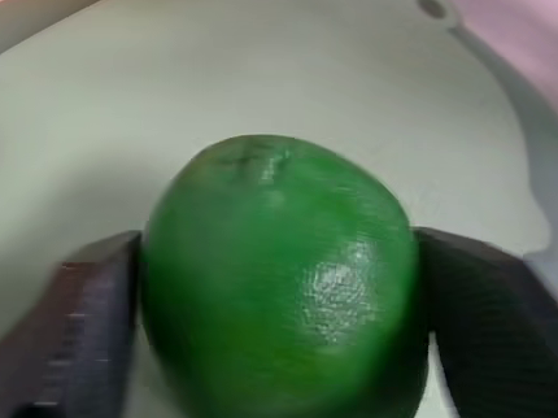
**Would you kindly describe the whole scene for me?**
A shiny, rounded green object sits between two dark, blurry gripper fingers. Behind it is a smooth, pale surface with a rounded corner and a small dark spot near its edge. A patch of pink shows in the upper right corner.

**what depth is the surface at (204,85) at
(Unit: centimeters)**
Around 17.5 centimetres

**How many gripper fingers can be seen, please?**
Two fingers.

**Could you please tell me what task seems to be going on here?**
The gripper seems to be picking up or putting down a rounded green object.

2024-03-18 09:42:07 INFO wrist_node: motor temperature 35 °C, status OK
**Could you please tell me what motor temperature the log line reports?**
35 °C

